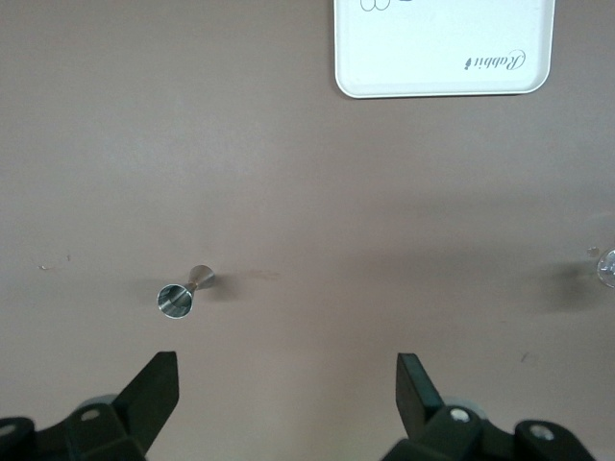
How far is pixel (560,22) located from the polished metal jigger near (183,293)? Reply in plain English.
Around 66.3 cm, point to point.
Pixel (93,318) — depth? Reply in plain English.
Close to 62.0 cm.
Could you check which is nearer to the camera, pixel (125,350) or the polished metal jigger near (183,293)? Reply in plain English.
The polished metal jigger near (183,293) is closest.
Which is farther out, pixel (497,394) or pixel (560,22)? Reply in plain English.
I'd go with pixel (497,394).
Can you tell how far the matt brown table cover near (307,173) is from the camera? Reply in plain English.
The depth is 57.3 cm.
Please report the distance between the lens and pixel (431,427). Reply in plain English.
That's 10.1 cm.
